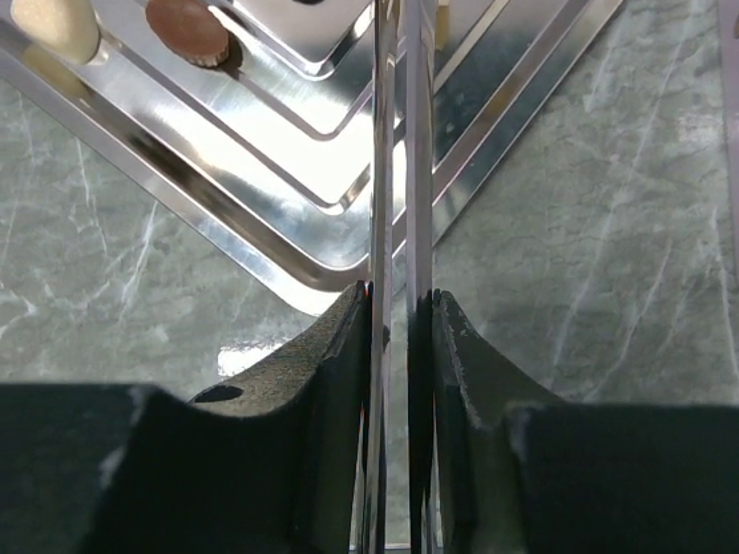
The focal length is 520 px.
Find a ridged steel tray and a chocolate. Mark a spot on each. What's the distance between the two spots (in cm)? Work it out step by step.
Ridged steel tray: pixel (253, 148), depth ≈ 24.0 cm
Chocolate: pixel (181, 19), depth ≈ 22.1 cm
Offset in the image plane ≈ 5.8 cm
Depth offset = 24.0 − 22.1 = 1.9 cm
Total distance = √(offset in the image plane² + depth offset²) = √(5.8² + 1.9²) = 6.1 cm
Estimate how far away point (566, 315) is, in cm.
23.7
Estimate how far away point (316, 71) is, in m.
0.238
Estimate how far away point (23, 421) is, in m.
0.033
